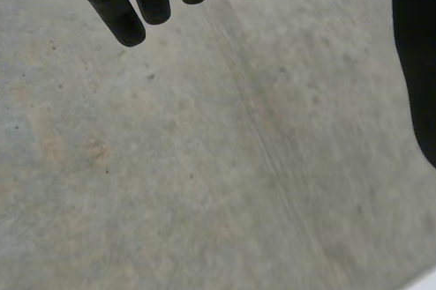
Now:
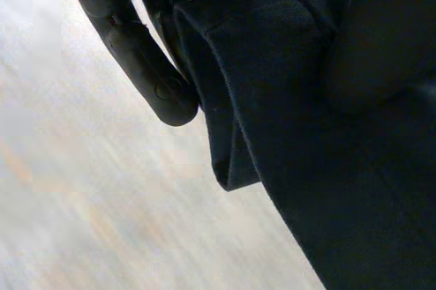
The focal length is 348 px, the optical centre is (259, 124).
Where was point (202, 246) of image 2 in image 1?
[142, 189]
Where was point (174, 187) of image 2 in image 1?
[132, 123]
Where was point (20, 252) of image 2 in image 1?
out of view
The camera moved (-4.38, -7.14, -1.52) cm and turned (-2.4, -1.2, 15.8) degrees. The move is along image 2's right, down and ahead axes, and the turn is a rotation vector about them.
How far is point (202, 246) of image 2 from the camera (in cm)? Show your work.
In image 1: (142, 189)
Lens distortion: small
Corrected for the turn = (142, 189) rotated by (2.4, 1.2, -15.8) degrees = (171, 202)
Shift in y = 202 - 246 = -44 px
Pixels from centre = 202 - 124 = 78 px
Depth = (focal length * move down - pixels from centre * move ahead) / shift = (348 * (-7.14) - 78 * (-1.52)) / (-44) = (-2484.72 - (-118.56)) / (-44) = -2366.16 / (-44) = 53.8 cm
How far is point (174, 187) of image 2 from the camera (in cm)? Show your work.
In image 1: (132, 123)
Lens distortion: small
Corrected for the turn = (132, 123) rotated by (2.4, 1.2, -15.8) degrees = (143, 142)
Shift in y = 142 - 187 = -45 px
Pixels from centre = 142 - 124 = 18 px
Depth = (focal length * move down - pixels from centre * move ahead) / shift = (348 * (-7.14) - 18 * (-1.52)) / (-45) = (-2484.72 - (-27.36)) / (-45) = -2457.36 / (-45) = 54.6 cm
